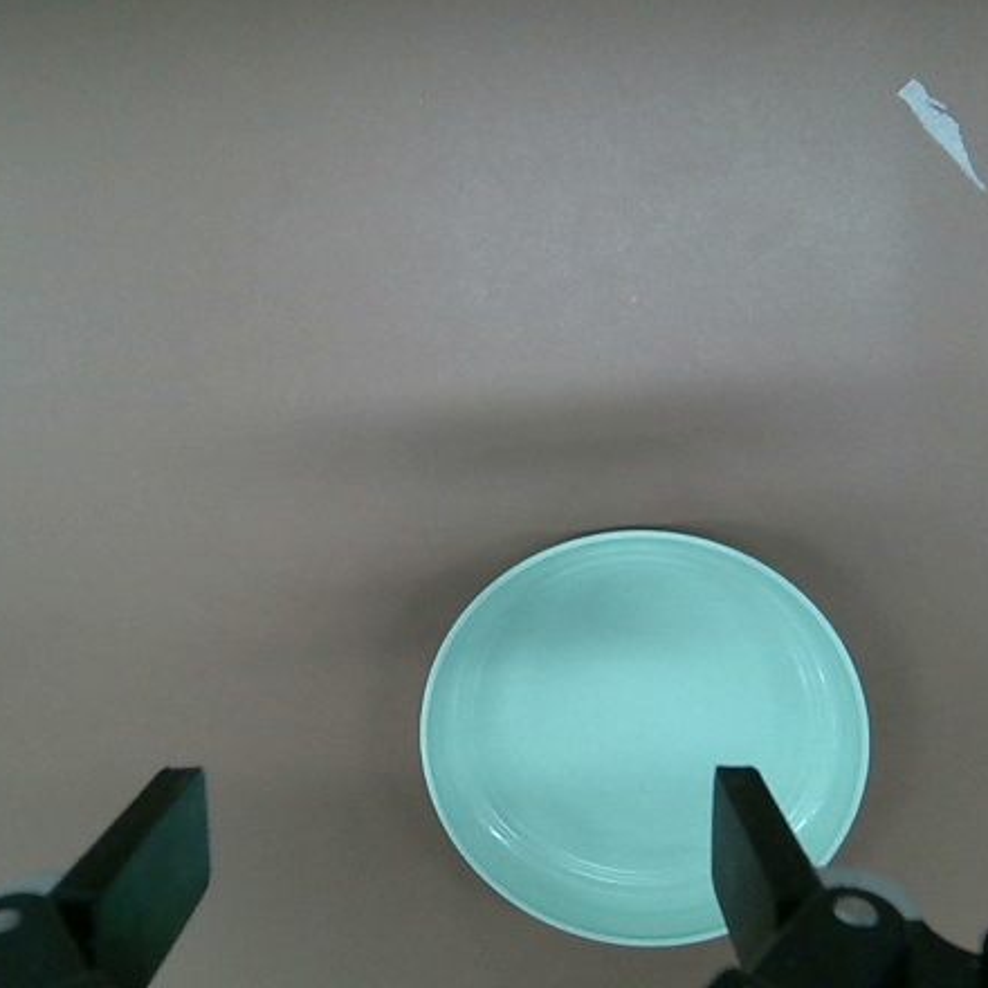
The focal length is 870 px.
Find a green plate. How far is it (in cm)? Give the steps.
Pixel: (632, 661)
Edges: (465, 855), (818, 612)
Size in pixels = sqrt((818 - 465)^2 + (855 - 612)^2) = 429 px
True size ≈ 19.8 cm
Depth = focal length * true size / size in pixels = 870 * 19.8 / 429 = 40.2 cm
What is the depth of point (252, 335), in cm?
40.0
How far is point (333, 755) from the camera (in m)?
0.430
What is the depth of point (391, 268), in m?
0.389
